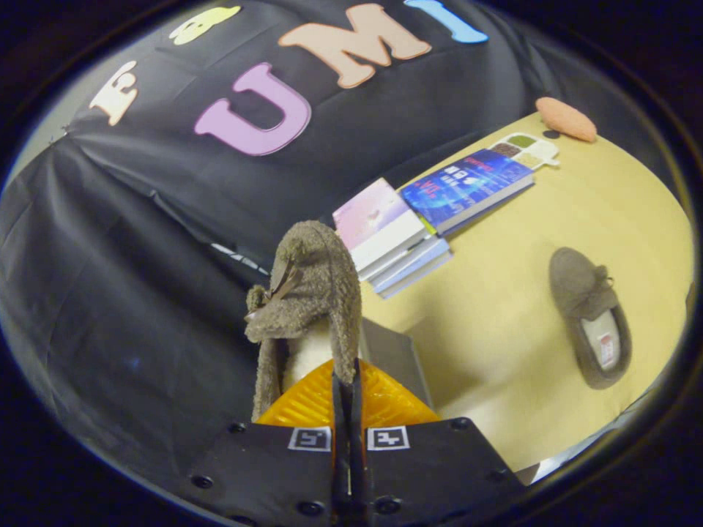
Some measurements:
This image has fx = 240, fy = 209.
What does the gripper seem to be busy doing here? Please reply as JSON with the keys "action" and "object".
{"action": "holding or moving", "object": "fuzzy grey-brown cloth item"}
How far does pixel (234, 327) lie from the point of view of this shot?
27.8 inches
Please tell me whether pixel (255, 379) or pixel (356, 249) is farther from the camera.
pixel (255, 379)
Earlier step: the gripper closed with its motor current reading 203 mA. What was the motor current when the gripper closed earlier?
The motor current read 203 mA when the gripper closed.
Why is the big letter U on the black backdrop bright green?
It isn't green; it's purple.
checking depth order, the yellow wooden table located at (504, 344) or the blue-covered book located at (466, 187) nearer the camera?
the yellow wooden table
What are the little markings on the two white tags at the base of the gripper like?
They are black-and-white square patterns, like fiducial markers.
